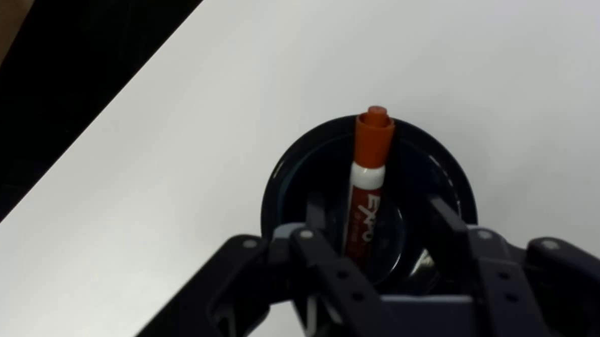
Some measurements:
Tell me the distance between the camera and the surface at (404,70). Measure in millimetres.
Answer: 295 mm
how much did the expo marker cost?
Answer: can't tell from the photo
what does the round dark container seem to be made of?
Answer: it looks like glossy ceramic or maybe shiny plastic.
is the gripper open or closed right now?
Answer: it looks open
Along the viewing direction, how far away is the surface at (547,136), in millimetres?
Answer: 283 mm
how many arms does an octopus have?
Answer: eight
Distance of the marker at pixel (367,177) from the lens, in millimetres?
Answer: 180 mm
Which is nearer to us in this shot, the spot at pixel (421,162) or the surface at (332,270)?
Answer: The surface at (332,270)
